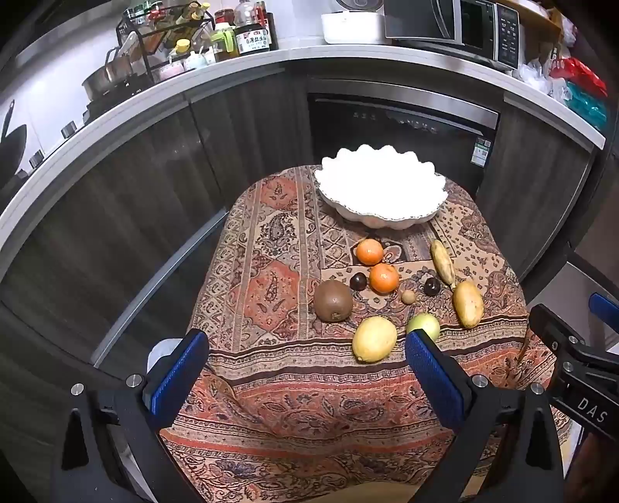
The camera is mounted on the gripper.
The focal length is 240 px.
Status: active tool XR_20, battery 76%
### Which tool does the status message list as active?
XR_20

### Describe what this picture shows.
A wide-angle view of a kitchen shows assorted fruit and a white scalloped bowl on a table, with black gripper parts along the edges of the frame.

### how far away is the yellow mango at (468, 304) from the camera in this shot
0.297 m.

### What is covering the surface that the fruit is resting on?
The fruit is resting on a patterned cloth.

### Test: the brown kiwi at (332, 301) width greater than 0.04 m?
Yes.

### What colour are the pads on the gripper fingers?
The pads on the gripper fingers are blue.

